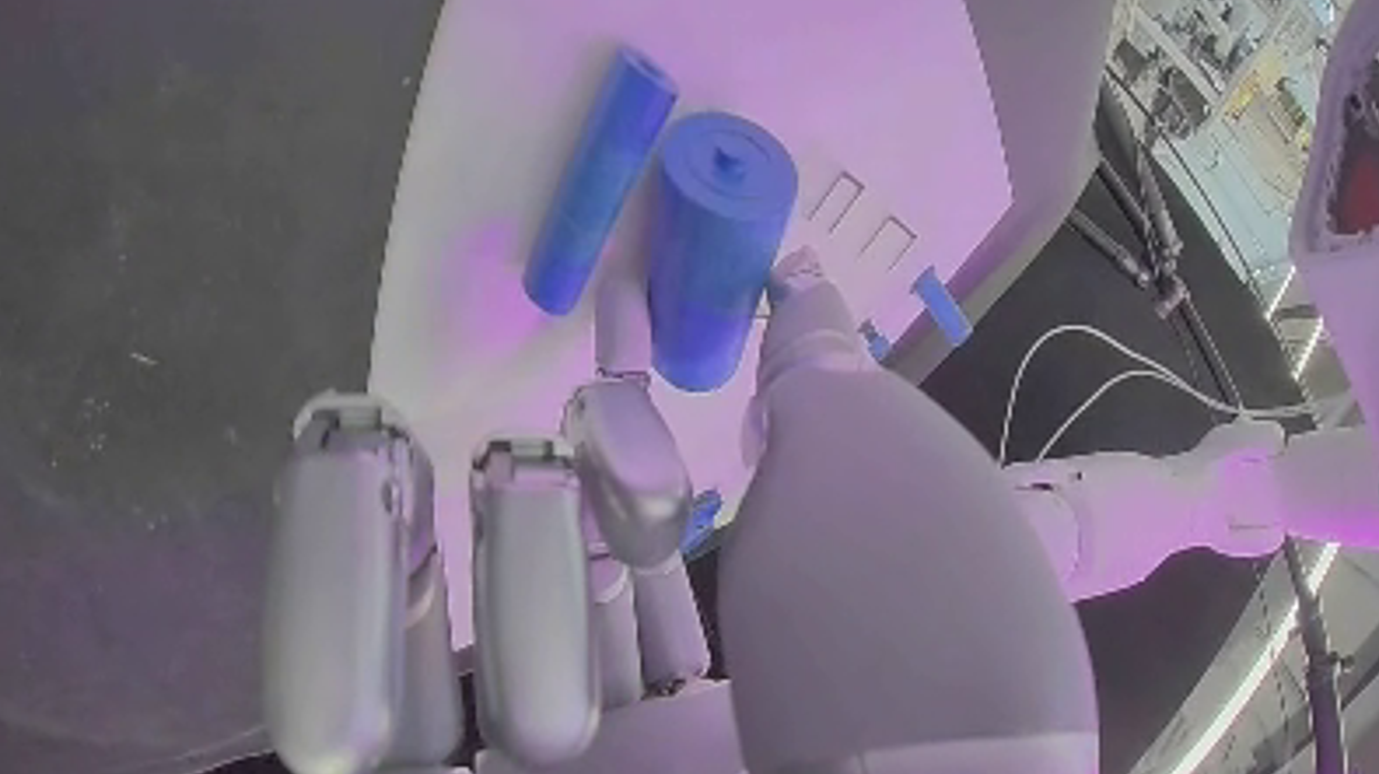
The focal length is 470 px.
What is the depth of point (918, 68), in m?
0.142
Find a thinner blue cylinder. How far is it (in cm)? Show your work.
Pixel: (593, 180)
Edges: (539, 305), (650, 63)
Span in pixels = √((650 - 539)² + (305 - 63)²) = 266 px
Real span ≈ 4.9 cm
Distance = focal length × real span / span in pixels = 470 × 4.9 / 266 = 8.7 cm
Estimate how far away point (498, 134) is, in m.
0.082
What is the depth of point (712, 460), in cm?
30.7
